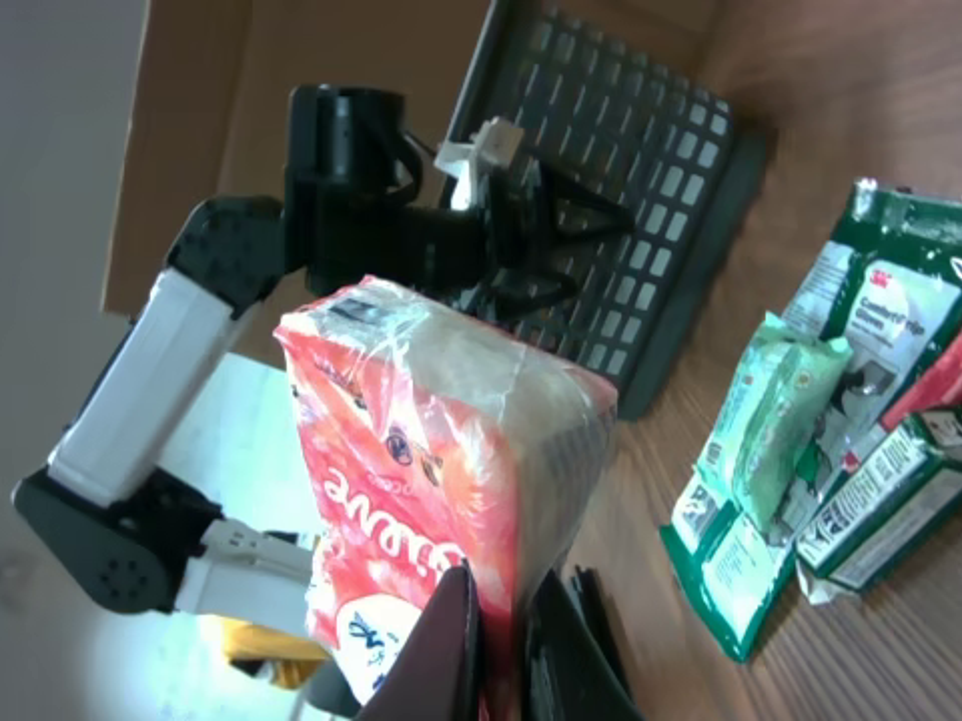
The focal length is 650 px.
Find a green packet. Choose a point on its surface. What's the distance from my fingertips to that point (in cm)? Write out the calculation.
Where the fingertips would meet: at (501, 597), depth ≈ 9.5 cm
Green packet: at (792, 363), depth ≈ 37.9 cm
Forward = object depth - fingertip depth = 37.9 - 9.5 = 28.4 cm
Right of the fingertips ≈ 17.0 cm
Down from the fingertips ≈ -3.2 cm
Straight-line distance = sqrt(forward^2 + right^2 + down^2) = sqrt(28.4^2 + 17.0^2 + (-3.2)^2) = 33.3 cm
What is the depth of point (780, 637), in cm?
37.6
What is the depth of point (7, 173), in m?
2.697
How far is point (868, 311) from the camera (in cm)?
37.1
